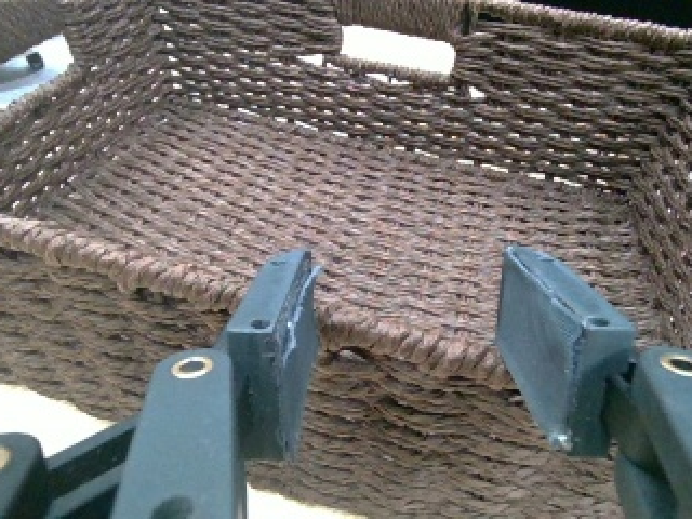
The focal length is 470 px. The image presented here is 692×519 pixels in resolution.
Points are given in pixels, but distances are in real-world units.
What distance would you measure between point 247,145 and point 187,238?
100 millimetres

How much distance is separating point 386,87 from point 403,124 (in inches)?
1.15

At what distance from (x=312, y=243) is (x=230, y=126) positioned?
5.58 inches

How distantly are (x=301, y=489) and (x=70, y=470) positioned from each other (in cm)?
14.7

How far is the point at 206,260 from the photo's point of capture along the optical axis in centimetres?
28.2

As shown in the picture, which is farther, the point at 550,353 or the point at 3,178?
the point at 3,178

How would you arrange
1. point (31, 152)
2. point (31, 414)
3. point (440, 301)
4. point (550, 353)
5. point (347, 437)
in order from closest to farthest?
point (550, 353) → point (347, 437) → point (31, 414) → point (440, 301) → point (31, 152)

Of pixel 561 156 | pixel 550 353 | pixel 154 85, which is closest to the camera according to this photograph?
pixel 550 353

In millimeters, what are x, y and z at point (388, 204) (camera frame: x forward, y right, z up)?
(319, 29, 38)

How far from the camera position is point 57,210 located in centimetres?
30.1

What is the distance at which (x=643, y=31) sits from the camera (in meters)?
0.273

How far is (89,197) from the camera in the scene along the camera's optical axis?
0.309 metres

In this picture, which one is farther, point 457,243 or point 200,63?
point 200,63

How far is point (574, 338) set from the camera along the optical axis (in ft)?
0.241

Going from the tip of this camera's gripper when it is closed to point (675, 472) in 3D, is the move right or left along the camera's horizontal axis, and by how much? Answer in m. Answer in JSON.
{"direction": "right", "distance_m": 0.026}

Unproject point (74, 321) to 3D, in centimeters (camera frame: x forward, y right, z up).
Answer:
(17.5, -10.0, -2.3)

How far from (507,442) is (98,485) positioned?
10.6 cm

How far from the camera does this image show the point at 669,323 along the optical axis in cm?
24.9

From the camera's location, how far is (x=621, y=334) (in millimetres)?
71

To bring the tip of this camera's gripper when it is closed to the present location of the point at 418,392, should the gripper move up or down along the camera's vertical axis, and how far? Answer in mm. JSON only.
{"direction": "down", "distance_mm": 28}

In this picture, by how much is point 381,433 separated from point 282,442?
8.4 centimetres

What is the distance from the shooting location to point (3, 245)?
6.31 inches

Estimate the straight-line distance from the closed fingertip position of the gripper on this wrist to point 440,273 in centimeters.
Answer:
17.1

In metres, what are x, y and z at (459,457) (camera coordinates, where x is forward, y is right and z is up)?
(0.147, 0.036, -0.063)

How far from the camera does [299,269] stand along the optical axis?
0.099 meters

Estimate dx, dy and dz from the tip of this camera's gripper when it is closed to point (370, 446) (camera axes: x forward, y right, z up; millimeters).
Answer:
(49, -4, -57)

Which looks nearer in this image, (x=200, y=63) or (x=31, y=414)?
(x=31, y=414)
